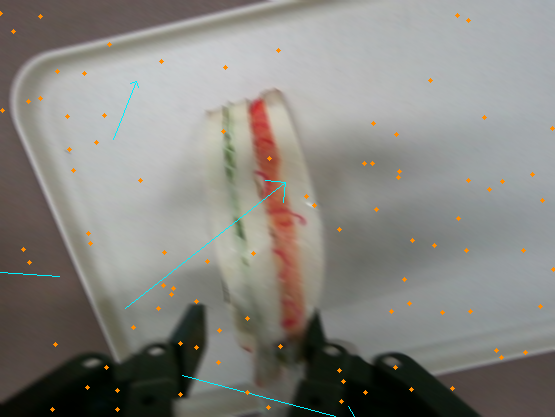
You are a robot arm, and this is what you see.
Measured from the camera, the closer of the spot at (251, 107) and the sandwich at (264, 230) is the sandwich at (264, 230).
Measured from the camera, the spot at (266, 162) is 15 cm away.
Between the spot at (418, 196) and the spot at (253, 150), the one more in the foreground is the spot at (253, 150).
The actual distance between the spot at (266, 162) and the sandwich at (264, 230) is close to 4 cm.
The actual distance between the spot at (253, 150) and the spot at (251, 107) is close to 5 cm.
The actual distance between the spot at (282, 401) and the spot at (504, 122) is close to 21 cm.
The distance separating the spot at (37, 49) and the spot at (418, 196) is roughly 25 cm.
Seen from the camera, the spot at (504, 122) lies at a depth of 21 cm.
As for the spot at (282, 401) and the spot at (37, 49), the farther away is the spot at (37, 49).
